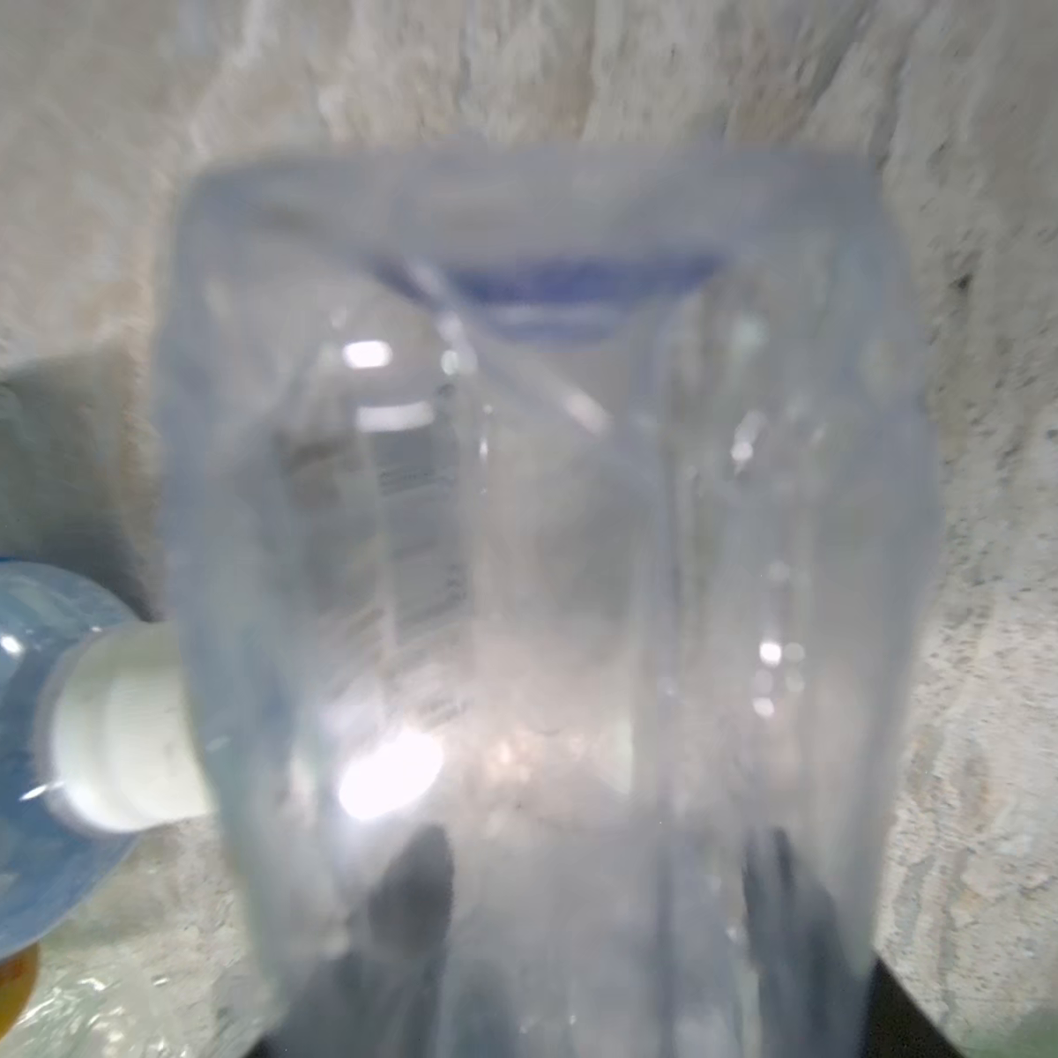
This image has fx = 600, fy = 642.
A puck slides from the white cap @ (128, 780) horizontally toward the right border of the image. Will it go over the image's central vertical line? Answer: yes
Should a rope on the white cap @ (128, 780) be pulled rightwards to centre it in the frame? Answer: yes
